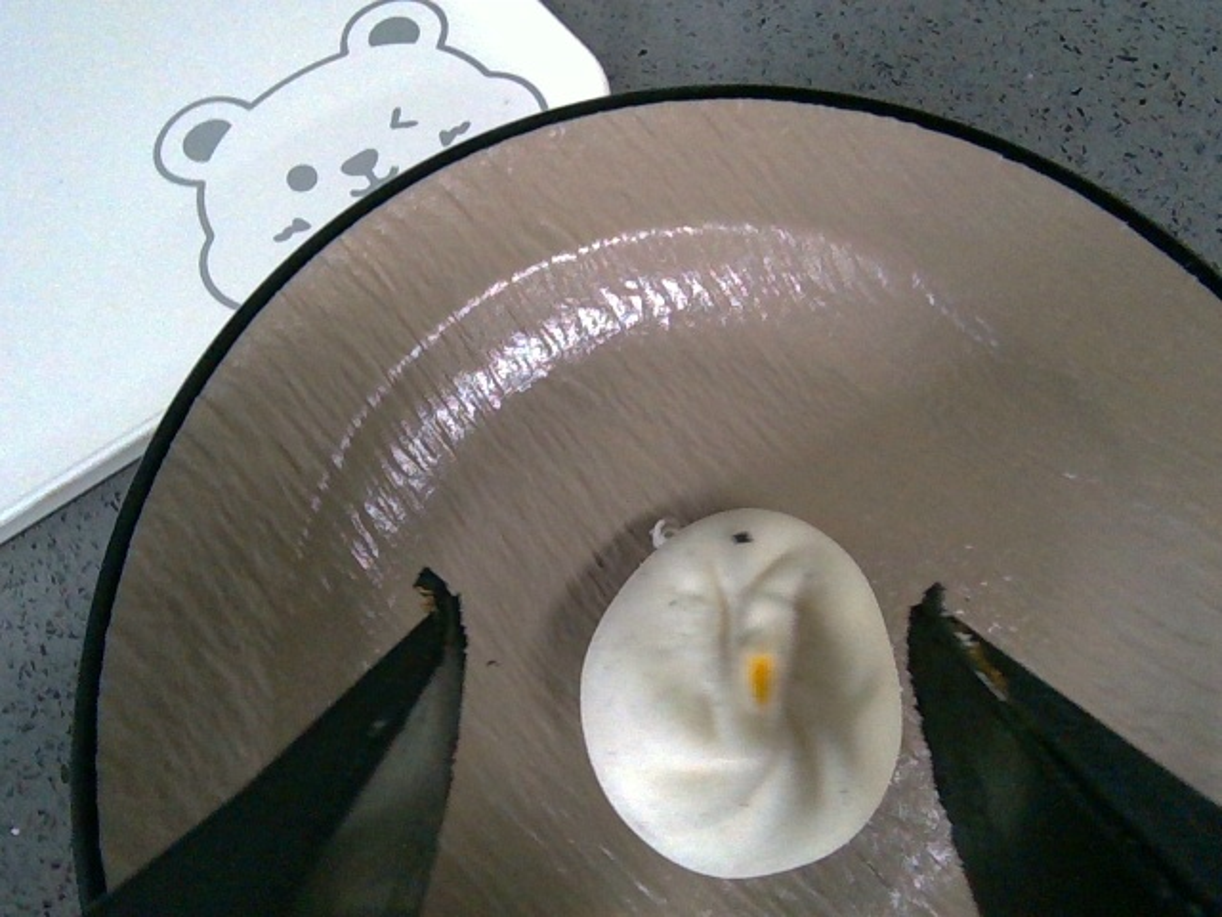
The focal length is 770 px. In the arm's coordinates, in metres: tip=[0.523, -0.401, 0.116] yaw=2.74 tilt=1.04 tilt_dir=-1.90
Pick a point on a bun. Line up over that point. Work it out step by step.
Bun: pixel (743, 694)
Where the gripper would land: (680, 675)
Error right in the picture ~ 0.009 m
Error up in the picture ~ -0.004 m
Picture right, in the arm's axes = (cos(yaw), sin(yaw)) = (cos(2.74), sin(2.74)) = (-0.920, 0.391)
Picture up, in the arm's axes = (-sin(yaw), cos(yaw)) = (-0.391, -0.920)
Move = error right * picture right + error up * picture up = 0.009 * (-0.920, 0.391) + (-0.004) * (-0.391, -0.920) = (-0.007, 0.007) m
Goal = tip + move = (0.523, -0.401) + (-0.007, 0.007) = (0.516, -0.394) m
Length of the move = sqrt((-0.007)**2 + 0.007**2) = 0.010 m
Lined up already (within 0.02 m)? 0.010 < 0.02, so yes
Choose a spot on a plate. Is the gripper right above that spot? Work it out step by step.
Plate: pixel (764, 325)
Where the gripper would land: (680, 675)
Error right in the picture ~ 0.021 m
Error up in the picture ~ 0.078 m
Picture right, in the arm's axes = (cos(yaw), sin(yaw)) = (cos(2.74), sin(2.74)) = (-0.920, 0.391)
Picture up, in the arm's axes = (-sin(yaw), cos(yaw)) = (-0.391, -0.920)
Move = error right * picture right + error up * picture up = 0.021 * (-0.920, 0.391) + 0.078 * (-0.391, -0.920) = (-0.050, -0.064) m
Goal = tip + move = (0.523, -0.401) + (-0.050, -0.064) = (0.473, -0.465) m
Length of the move = sqrt((-0.050)**2 + (-0.064)**2) = 0.081 m
Lined up (within 0.02 m)? 0.081 >= 0.02, so no
